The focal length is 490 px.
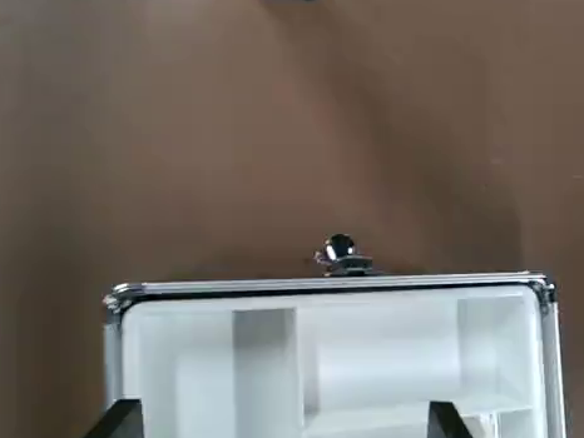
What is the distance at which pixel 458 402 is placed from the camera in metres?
0.289

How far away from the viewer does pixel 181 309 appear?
0.790 ft

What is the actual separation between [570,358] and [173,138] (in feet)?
1.252

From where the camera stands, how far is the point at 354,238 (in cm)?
38.5

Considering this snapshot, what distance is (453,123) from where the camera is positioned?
418mm

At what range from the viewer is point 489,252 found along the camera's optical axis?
40.7 cm

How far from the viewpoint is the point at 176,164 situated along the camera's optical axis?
1.200 ft

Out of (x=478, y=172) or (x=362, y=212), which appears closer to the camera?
(x=362, y=212)

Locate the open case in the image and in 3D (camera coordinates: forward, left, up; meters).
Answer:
(412, 279), at (0.263, -0.066, -0.033)

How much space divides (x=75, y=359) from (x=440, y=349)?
0.245 metres

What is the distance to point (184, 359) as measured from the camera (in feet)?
0.888

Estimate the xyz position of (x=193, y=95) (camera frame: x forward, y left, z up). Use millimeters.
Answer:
(376, 74, 93)

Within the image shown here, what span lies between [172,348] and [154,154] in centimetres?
15.6

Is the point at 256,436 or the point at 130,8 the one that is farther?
the point at 130,8

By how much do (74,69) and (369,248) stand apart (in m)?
0.255

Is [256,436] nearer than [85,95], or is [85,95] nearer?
[256,436]

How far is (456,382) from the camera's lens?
30.0 centimetres

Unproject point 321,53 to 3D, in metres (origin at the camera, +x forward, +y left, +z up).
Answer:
(0.403, -0.024, 0.134)
